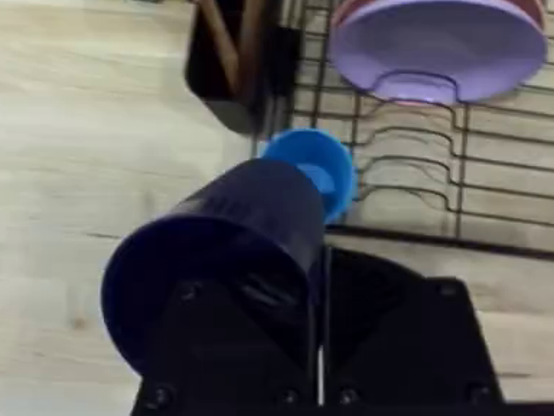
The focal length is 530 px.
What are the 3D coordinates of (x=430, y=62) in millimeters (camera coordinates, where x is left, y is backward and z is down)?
(-140, -472, -132)

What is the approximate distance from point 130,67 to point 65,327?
0.26 meters

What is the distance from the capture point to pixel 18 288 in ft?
1.69

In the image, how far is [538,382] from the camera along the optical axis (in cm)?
48.4

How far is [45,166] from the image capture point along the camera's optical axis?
531mm

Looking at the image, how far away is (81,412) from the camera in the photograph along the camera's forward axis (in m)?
0.50

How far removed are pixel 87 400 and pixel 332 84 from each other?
0.38m

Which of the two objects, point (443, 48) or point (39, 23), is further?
point (39, 23)

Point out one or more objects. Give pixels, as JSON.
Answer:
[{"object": "black wire rack", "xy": [537, 175]}, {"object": "light blue cup", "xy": [313, 172]}, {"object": "dark blue cup", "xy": [211, 253]}]

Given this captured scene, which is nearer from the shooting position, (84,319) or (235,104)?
(235,104)

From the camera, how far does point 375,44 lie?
461mm

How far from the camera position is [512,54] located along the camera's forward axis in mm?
432

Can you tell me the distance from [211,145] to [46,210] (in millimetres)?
169

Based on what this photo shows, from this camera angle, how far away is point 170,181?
1.720 ft

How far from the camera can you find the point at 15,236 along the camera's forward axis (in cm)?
52.1

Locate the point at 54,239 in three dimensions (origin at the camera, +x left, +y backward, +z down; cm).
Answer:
(21.2, -52.0, 3.0)

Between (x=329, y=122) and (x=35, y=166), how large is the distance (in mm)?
291
